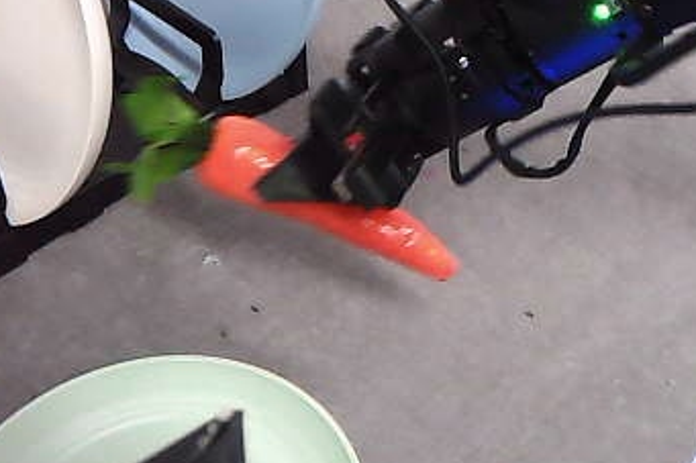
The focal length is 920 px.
Along the gripper's pointing direction, the carrot at <247, 147> lies ahead of the fingertips by 390 mm.
Relative to the jaws, the side-to-side position of the carrot at <247, 147> is 129 mm to the left.
